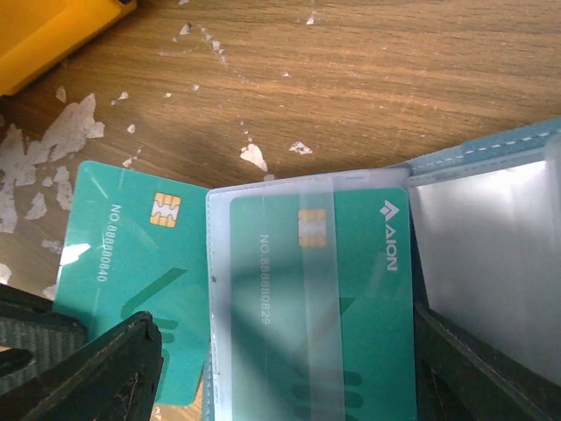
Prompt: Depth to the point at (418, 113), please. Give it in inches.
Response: Around 4.3 in.

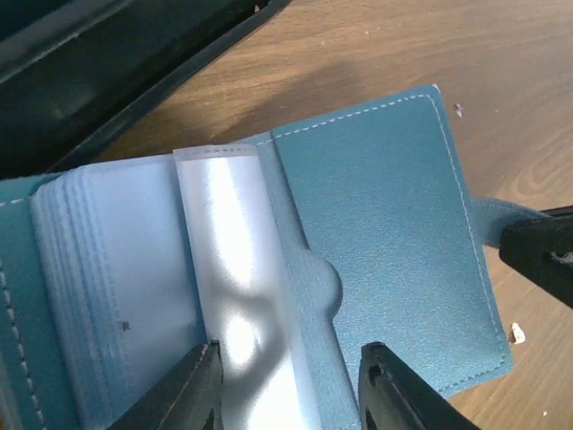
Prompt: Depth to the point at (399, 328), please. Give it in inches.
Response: Around 5.2 in.

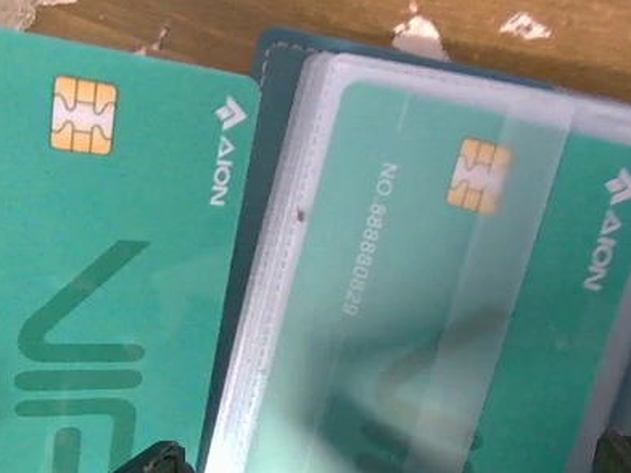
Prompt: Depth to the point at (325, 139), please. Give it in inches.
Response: Around 4.4 in.

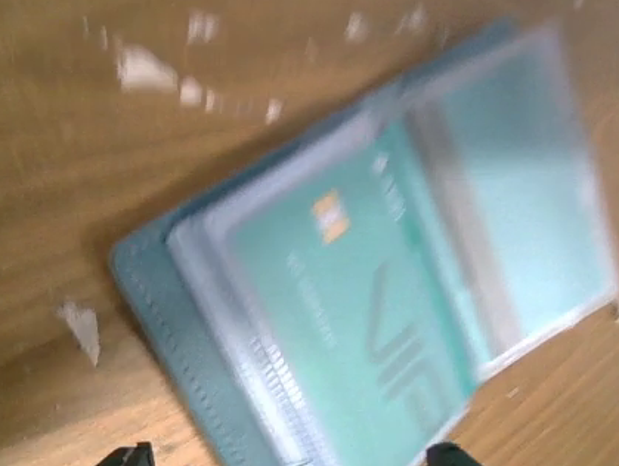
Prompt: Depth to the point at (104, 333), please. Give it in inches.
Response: Around 4.9 in.

